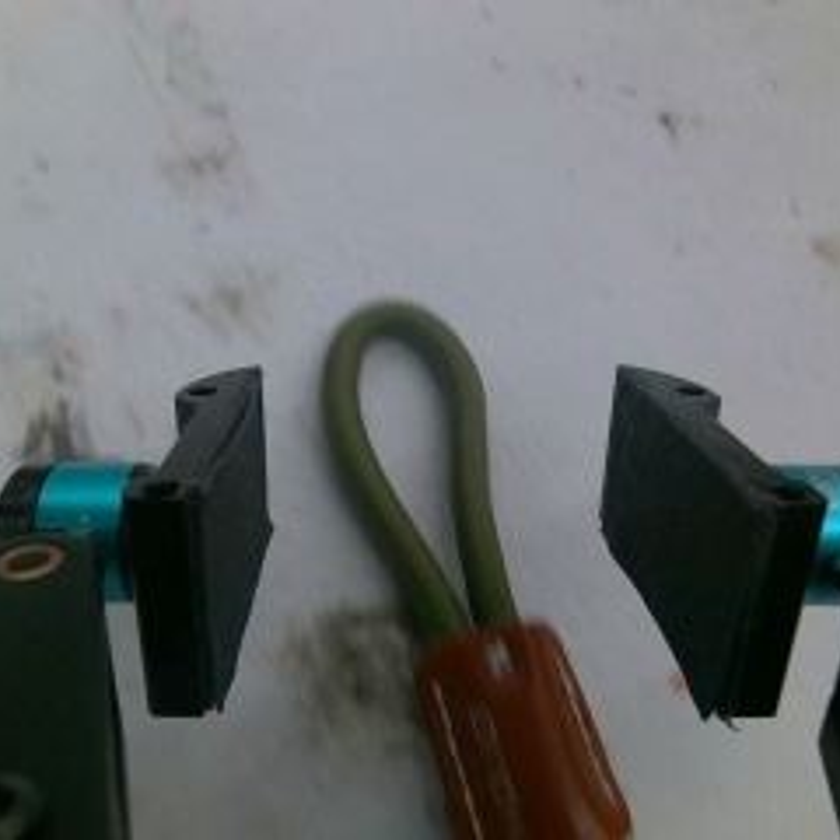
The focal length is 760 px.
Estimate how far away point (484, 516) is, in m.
0.136
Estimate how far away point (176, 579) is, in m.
0.076
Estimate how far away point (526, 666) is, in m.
0.117
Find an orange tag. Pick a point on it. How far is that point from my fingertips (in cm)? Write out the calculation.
Where the fingertips would meet: pixel (436, 470), depth ≈ 11.4 cm
Orange tag: pixel (523, 761), depth ≈ 11.1 cm
Ahead = object depth - fingertip depth = 11.1 - 11.4 = -0.3 cm
Right of the fingertips ≈ 1.3 cm
Down from the fingertips ≈ 4.3 cm
Straight-line distance = √(ahead² + right² + down²) = √((-0.3)² + 1.3² + 4.3²) = 4.5 cm
